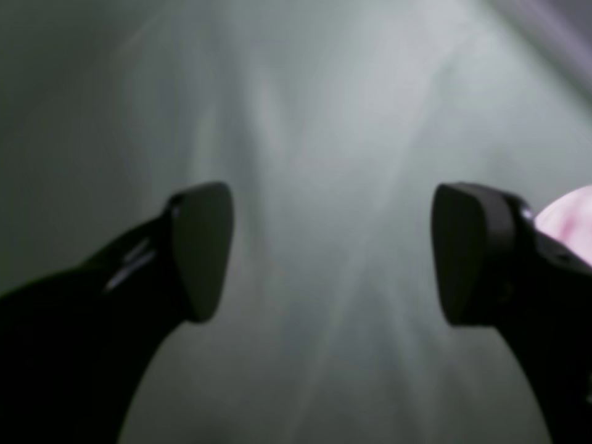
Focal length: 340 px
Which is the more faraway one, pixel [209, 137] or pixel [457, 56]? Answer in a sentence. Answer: When pixel [209, 137] and pixel [457, 56] are compared by camera distance, the farther is pixel [457, 56].
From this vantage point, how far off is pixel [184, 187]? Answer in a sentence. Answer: The camera's distance to pixel [184, 187] comes out to 249mm.
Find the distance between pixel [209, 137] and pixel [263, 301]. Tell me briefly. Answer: Straight-line distance, pixel [209, 137] to pixel [263, 301]: 132mm.
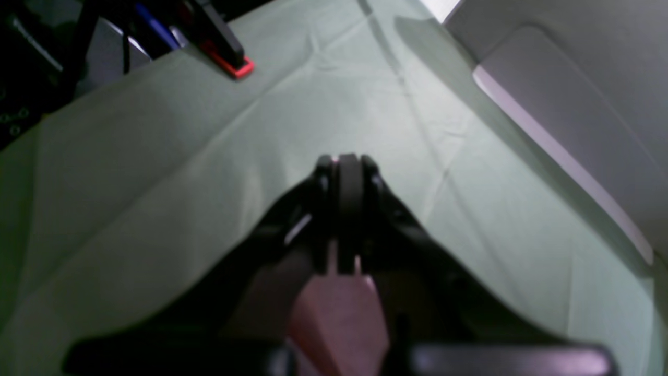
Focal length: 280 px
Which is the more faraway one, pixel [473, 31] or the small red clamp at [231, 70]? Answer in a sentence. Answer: When pixel [473, 31] and the small red clamp at [231, 70] are compared by camera distance, the farther is pixel [473, 31].
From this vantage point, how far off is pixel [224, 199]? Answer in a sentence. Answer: The camera's distance to pixel [224, 199] comes out to 260mm.
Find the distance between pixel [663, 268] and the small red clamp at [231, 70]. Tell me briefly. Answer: Straight-line distance, pixel [663, 268] to the small red clamp at [231, 70]: 818mm.
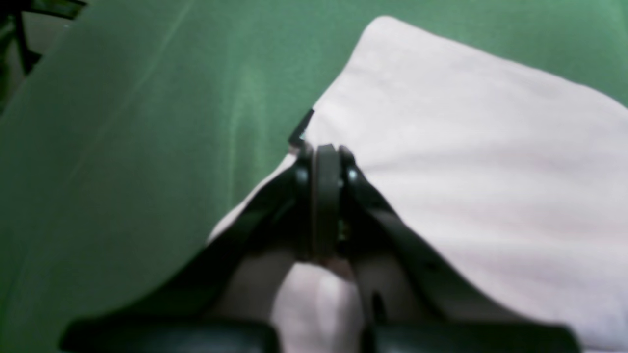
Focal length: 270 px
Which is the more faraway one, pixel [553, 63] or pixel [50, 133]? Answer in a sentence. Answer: When pixel [553, 63] and pixel [50, 133] are compared by camera distance, the farther is pixel [50, 133].
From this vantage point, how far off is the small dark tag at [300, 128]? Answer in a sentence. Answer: The camera's distance to the small dark tag at [300, 128] comes out to 119mm.
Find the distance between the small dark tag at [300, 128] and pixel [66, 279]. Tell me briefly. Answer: Straight-line distance, the small dark tag at [300, 128] to pixel [66, 279]: 118mm.
